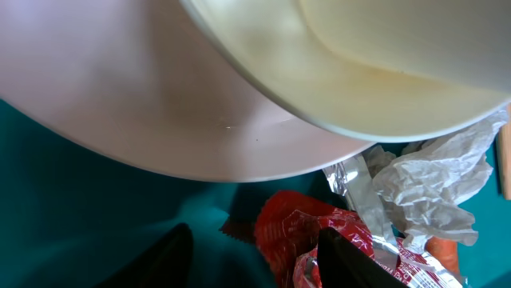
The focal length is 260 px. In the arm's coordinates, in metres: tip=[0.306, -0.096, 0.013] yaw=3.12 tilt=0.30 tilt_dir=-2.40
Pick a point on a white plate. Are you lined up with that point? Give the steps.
White plate: pixel (116, 74)
Where the gripper would land: (243, 210)
Offset right in the picture ≈ -0.044 m
Offset up in the picture ≈ 0.057 m
Picture right, in the arm's axes = (cos(yaw), sin(yaw)) = (cos(3.12), sin(3.12)) = (-1.000, 0.022)
Picture up, in the arm's axes = (-sin(yaw), cos(yaw)) = (-0.022, -1.000)
Move = offset right * picture right + offset up * picture up = -0.044 * (-1.000, 0.022) + 0.057 * (-0.022, -1.000) = (0.043, -0.058) m
Goal = tip + move = (0.306, -0.096) + (0.043, -0.058) = (0.349, -0.154) m
Length of the move = sqrt(0.043^2 + (-0.058)^2) = 0.072 m
Lined up (within 0.02 m)? 0.072 >= 0.02, so no
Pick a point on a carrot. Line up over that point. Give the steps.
Carrot: pixel (442, 248)
Where the gripper would land: (243, 210)
Offset right in the picture ≈ 0.091 m
Offset up in the picture ≈ -0.020 m
Picture right, in the arm's axes = (cos(yaw), sin(yaw)) = (cos(3.12), sin(3.12)) = (-1.000, 0.022)
Picture up, in the arm's axes = (-sin(yaw), cos(yaw)) = (-0.022, -1.000)
Move = offset right * picture right + offset up * picture up = 0.091 * (-1.000, 0.022) + (-0.020) * (-0.022, -1.000) = (-0.091, 0.022) m
Goal = tip + move = (0.306, -0.096) + (-0.091, 0.022) = (0.215, -0.074) m
Length of the move = sqrt((-0.091)^2 + 0.022^2) = 0.094 m
Lined up already (within 0.02 m)? 0.094 >= 0.02, so no
